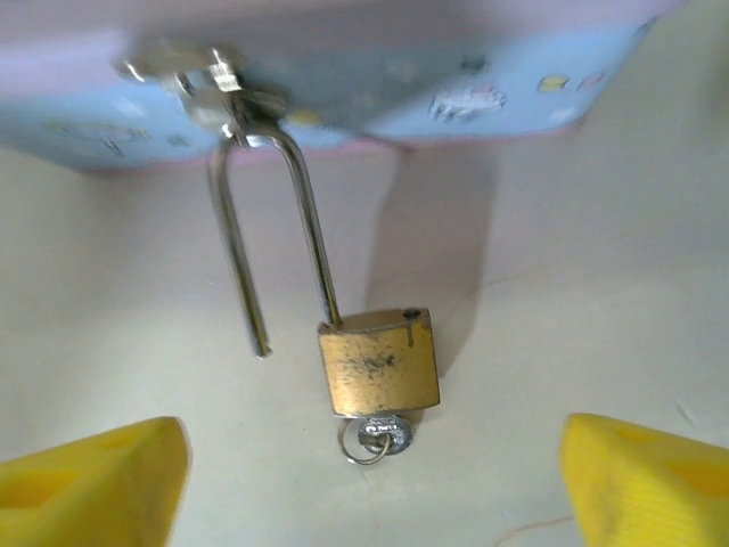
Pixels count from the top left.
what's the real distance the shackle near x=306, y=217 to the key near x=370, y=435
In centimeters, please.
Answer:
6.7
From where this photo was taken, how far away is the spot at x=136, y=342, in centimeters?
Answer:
15.0
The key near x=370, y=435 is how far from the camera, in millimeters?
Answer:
131
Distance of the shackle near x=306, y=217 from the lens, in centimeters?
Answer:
11.4
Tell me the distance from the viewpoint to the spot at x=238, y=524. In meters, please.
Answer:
0.141
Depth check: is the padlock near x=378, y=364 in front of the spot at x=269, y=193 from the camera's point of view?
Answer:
Yes
